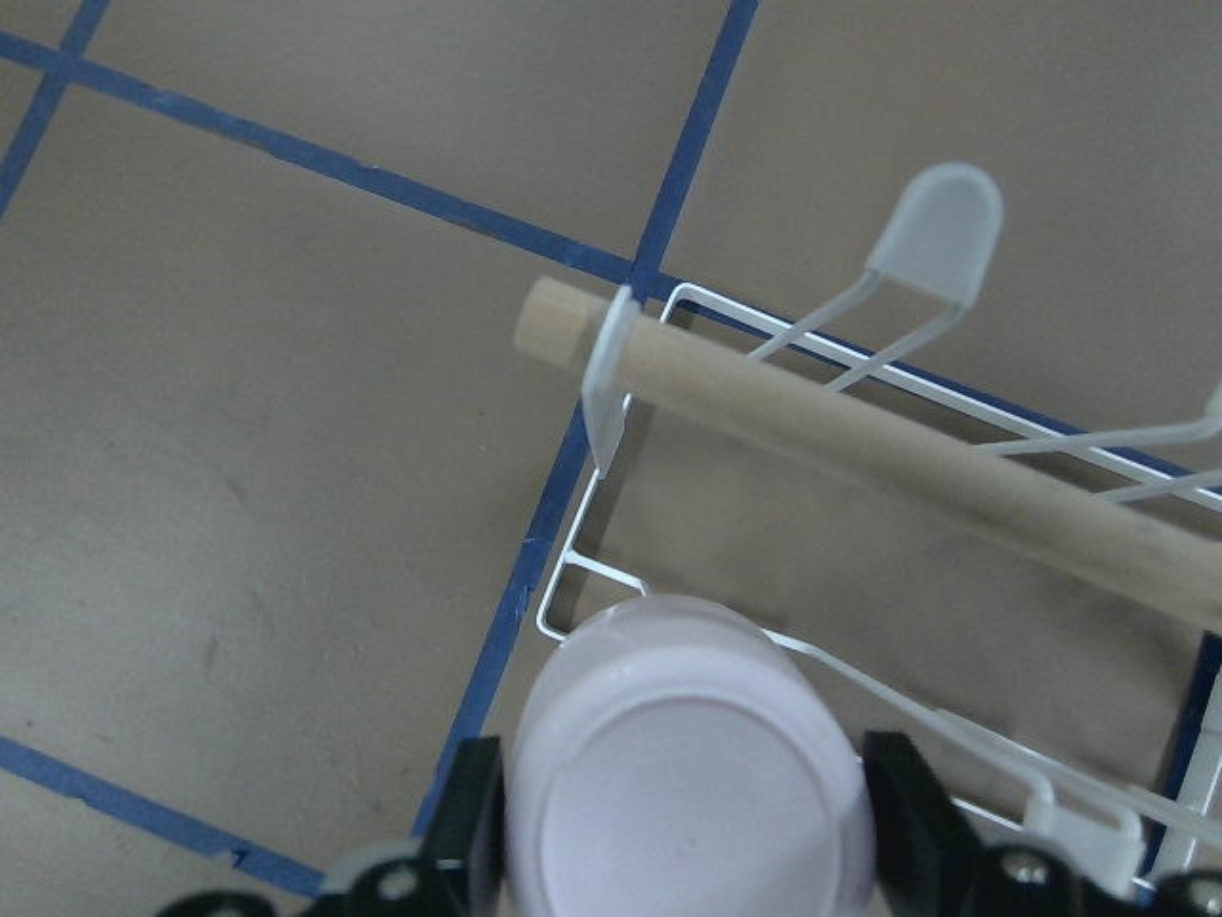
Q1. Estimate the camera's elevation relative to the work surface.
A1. 31.5 centimeters.

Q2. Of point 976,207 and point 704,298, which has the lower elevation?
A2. Point 704,298.

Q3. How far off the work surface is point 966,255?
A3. 15.7 centimeters.

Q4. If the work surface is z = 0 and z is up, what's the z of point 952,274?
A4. 15.6 centimeters.

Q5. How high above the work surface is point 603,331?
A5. 17.7 centimeters.

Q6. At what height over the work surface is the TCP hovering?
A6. 14.9 centimeters.

